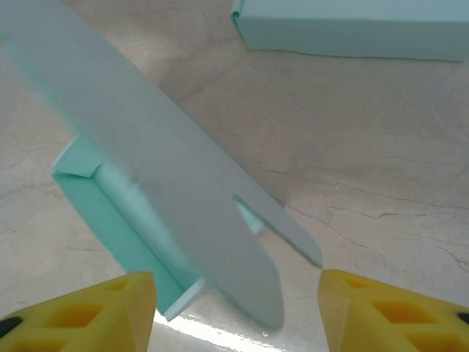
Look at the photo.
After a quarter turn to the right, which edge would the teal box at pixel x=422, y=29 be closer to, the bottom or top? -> bottom
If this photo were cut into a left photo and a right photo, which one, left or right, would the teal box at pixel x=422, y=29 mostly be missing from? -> left
